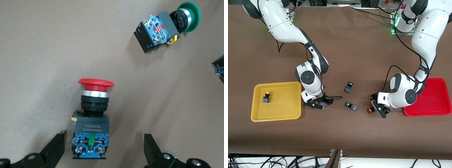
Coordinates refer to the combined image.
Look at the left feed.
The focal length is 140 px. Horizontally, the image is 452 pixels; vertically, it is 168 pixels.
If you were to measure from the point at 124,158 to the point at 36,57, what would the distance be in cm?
16.2

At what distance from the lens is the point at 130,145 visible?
0.171m

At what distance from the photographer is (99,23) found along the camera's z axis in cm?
18.1

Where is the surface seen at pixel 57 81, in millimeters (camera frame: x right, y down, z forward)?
(-66, -4, 161)

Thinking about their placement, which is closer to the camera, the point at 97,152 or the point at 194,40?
the point at 97,152

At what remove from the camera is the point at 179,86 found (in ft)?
0.645

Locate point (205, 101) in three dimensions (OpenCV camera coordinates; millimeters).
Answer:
(140, 24, 203)

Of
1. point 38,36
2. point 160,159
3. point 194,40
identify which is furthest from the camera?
point 194,40

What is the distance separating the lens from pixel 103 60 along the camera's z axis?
0.176 m

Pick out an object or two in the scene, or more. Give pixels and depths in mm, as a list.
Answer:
- red button [91, 119]: 142 mm

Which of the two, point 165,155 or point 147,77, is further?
point 147,77

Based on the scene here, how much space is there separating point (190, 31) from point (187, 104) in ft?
0.347

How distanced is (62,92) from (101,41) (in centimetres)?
8.2

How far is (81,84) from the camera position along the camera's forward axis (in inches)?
6.57

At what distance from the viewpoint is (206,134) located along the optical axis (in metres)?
0.196

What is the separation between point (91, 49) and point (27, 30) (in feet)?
0.255

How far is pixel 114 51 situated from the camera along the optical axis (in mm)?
181

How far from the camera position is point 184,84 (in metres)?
0.199
